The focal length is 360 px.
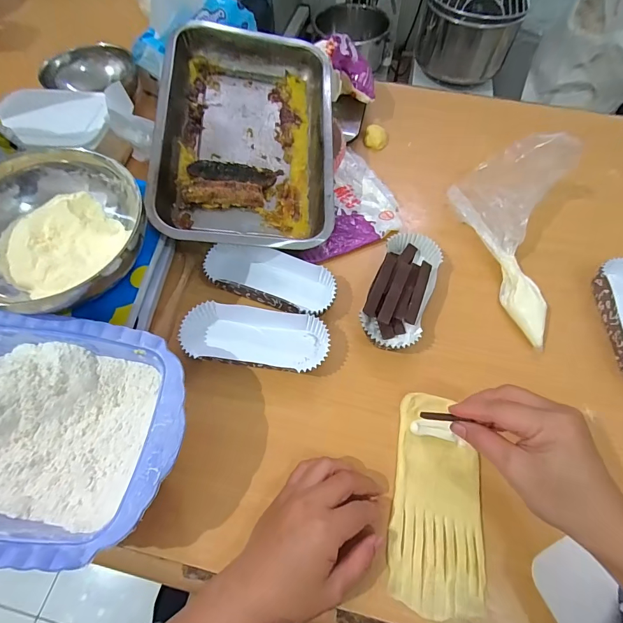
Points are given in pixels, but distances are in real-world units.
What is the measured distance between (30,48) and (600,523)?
1026 mm

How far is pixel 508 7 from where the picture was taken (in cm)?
126.2

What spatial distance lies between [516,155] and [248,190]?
32.2 centimetres

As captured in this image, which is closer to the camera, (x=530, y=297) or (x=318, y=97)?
(x=530, y=297)

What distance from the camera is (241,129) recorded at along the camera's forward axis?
1.532 feet

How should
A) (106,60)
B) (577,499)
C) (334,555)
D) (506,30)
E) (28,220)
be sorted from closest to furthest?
1. (577,499)
2. (334,555)
3. (28,220)
4. (106,60)
5. (506,30)

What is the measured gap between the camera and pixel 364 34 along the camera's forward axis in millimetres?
1531

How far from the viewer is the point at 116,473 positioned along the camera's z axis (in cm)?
29.8

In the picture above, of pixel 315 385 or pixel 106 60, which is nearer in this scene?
pixel 315 385

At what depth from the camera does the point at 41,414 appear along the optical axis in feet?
1.051

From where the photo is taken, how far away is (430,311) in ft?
1.349

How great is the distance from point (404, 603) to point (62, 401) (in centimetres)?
33.5

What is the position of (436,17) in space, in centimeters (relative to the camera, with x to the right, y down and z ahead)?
(46.8, -110.6, 135.5)

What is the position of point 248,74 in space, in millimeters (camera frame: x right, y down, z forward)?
(-86, -324, 493)

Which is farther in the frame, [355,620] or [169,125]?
[169,125]

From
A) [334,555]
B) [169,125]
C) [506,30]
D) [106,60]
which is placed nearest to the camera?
[334,555]

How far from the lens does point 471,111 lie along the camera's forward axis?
528 mm

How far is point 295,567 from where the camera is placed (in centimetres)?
25.2

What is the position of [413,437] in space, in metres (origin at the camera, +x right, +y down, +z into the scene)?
(0.097, 0.119, 0.340)

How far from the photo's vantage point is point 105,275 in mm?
319

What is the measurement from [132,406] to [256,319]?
0.144m

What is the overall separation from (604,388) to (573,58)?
63.96 inches

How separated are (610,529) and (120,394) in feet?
1.255
